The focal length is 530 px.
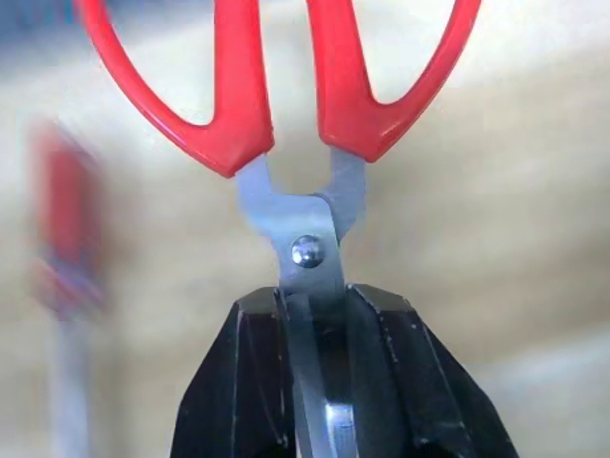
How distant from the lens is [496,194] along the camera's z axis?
230 mm

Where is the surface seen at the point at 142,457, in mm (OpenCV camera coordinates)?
(-63, 89, 194)

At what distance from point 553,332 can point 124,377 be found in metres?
0.170

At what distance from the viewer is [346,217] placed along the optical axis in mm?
104

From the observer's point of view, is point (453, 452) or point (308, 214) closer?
point (453, 452)

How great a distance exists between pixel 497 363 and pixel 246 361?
0.149 m

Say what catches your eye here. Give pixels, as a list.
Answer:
- screwdriver (65, 272)

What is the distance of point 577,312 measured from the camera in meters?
0.201

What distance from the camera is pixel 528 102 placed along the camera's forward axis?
0.249 m

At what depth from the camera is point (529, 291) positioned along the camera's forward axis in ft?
0.680

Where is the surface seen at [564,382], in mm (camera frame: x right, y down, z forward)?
(93, 56, 190)

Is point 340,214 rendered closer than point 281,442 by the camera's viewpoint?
No

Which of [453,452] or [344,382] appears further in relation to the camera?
[344,382]

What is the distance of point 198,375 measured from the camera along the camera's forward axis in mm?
74

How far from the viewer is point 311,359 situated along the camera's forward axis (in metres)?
0.100

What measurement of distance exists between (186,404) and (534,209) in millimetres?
193

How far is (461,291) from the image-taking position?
0.211 m

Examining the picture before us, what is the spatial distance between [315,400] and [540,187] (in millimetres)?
169
